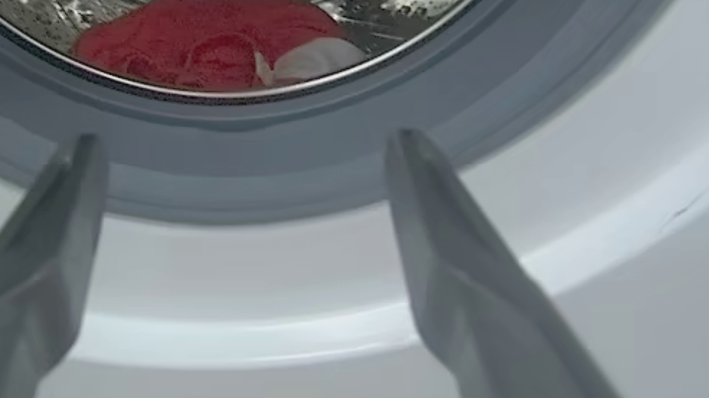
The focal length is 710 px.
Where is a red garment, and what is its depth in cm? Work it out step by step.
Position in the image: (190, 41)
Opposite edges: (75, 43), (303, 43)
Size in pixels = 303 - 75 = 228 px
Real size ≈ 12.2 cm
Distance from the camera = focal length * real size / size in pixels = 710 * 12.2 / 228 = 38.0 cm
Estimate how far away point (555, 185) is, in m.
0.317
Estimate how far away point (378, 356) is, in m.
0.355
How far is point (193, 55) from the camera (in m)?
0.380
